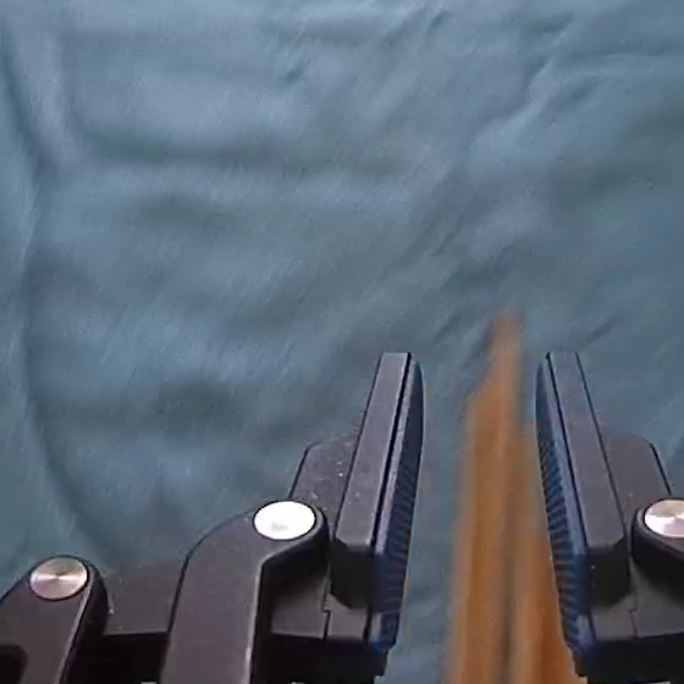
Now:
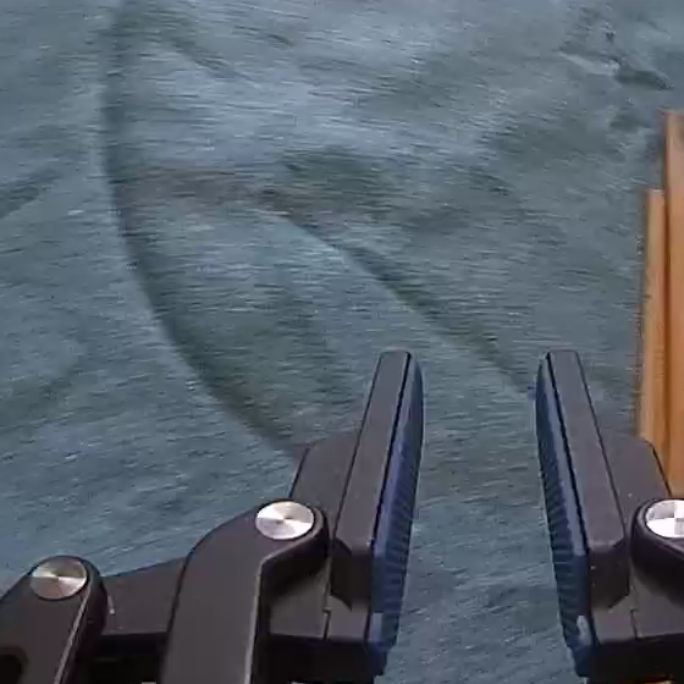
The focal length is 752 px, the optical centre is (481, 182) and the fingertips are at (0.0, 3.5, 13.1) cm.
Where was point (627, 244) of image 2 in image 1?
[451, 438]
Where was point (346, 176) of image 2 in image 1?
[209, 400]
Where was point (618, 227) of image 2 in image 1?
[445, 424]
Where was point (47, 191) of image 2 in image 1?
out of view
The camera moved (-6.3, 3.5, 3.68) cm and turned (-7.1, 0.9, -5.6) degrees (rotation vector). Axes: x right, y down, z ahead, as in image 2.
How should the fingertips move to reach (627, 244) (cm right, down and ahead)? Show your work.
Same point in image 1: (451, 438)
Lens distortion: small
Corrected for the turn = (451, 438) rotated by (7.1, -0.9, 5.6) degrees = (421, 334)
Disparity in x = 421 - 627 = -206 px
Pixels from centre = 421 - 481 = -60 px
Depth = (focal length * move right - pixels from centre * move ahead) / disparity = (752 * (-6.3) - (-60) * 3.68) / (-206) = (-4737.6 - (-220.8)) / (-206) = -4516.8 / (-206) = 21.9 cm
Right of the camera = (x - centre x) * depth / focal length = (627 - 481) * 21.9 / 752 = 4.3 cm
Down from the camera = (y - centre y) * depth / focal length = (244 - 182) * 21.9 / 752 = 1.8 cm
From the fingertips = (right, down, depth) - fingertips = (4.3, 1.8, 21.9) - (0.0, 3.5, 13.1) = (4.3, -1.7, 8.8) cm
Between the fingers? no
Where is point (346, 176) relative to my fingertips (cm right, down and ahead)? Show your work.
Same point in image 1: (209, 400)
Lens distortion: too large to triangulate
Depth by eye ~ 20.1 cm
Right of the camera = (x - centre x) * depth / focal length = (346 - 481) * 20.1 / 752 = -3.6 cm
Down from the camera = (y - centre y) * depth / focal length = (176 - 182) * 20.1 / 752 = -0.2 cm
From the fingertips = (right, down, depth) - fingertips = (-3.6, -0.2, 20.1) - (0.0, 3.5, 13.1) = (-3.6, -3.7, 7.0) cm
Between the fingers? no
